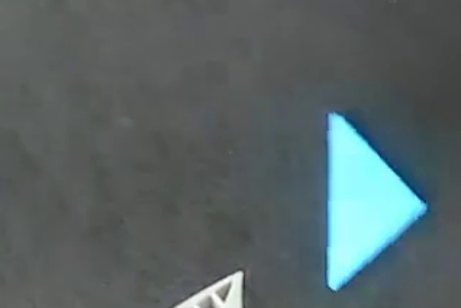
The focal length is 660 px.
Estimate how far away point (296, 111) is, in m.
0.182
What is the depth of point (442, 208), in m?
0.178
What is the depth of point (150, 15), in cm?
18.6
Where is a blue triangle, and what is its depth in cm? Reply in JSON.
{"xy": [367, 205], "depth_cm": 17.8}
